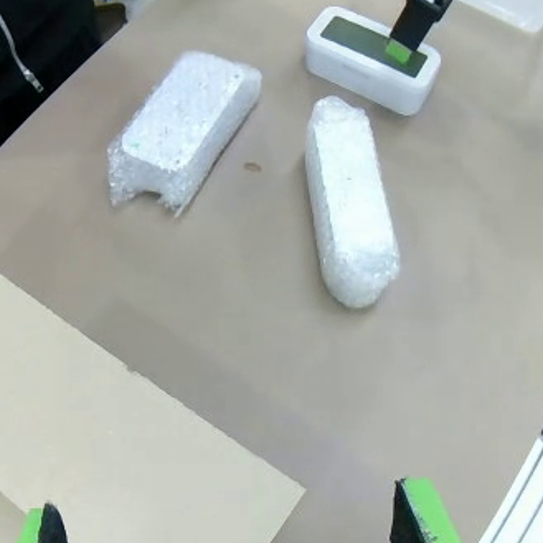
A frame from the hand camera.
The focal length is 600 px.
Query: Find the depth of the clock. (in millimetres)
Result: The range from the camera to the clock is 533 mm.
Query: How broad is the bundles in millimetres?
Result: A grasp on the bundles requires a jaw opening of about 85 mm.
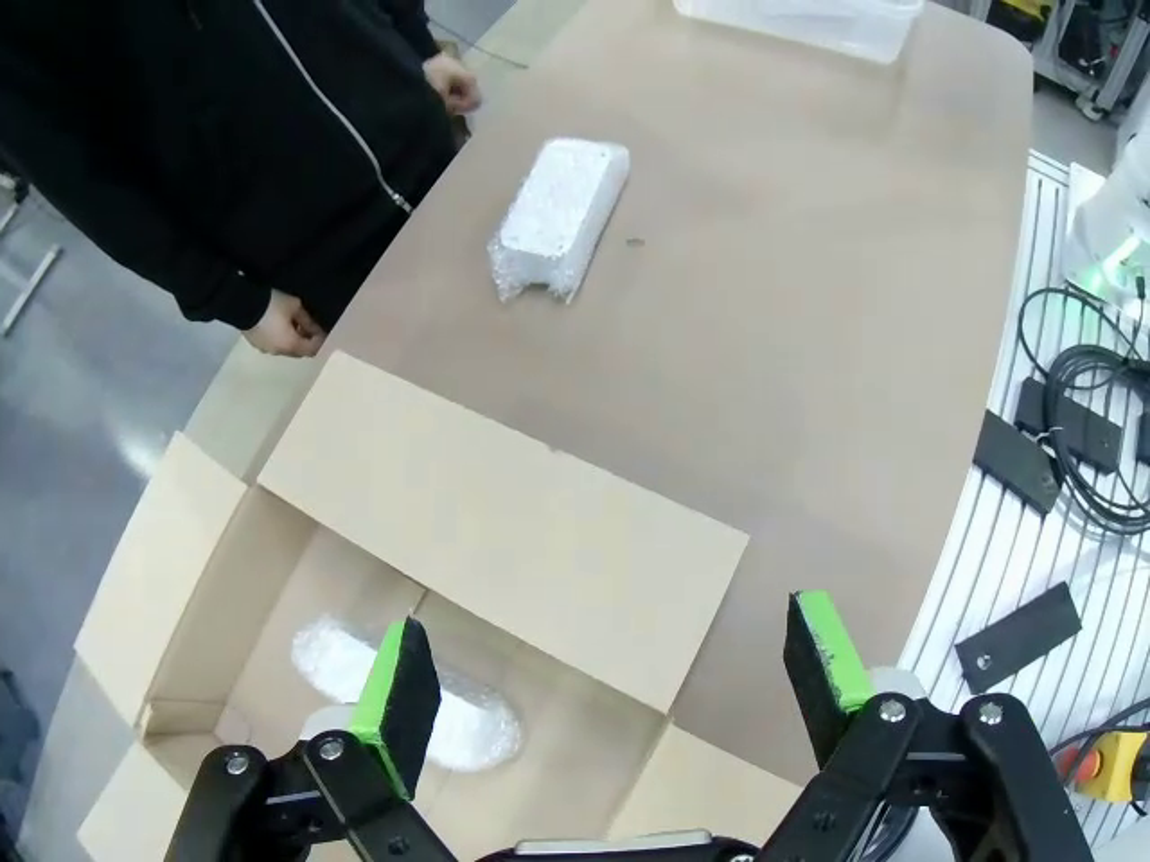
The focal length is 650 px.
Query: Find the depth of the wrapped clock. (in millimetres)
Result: The range from the camera to the wrapped clock is 558 mm.
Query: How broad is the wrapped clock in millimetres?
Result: A grasp on the wrapped clock requires a jaw opening of about 87 mm.
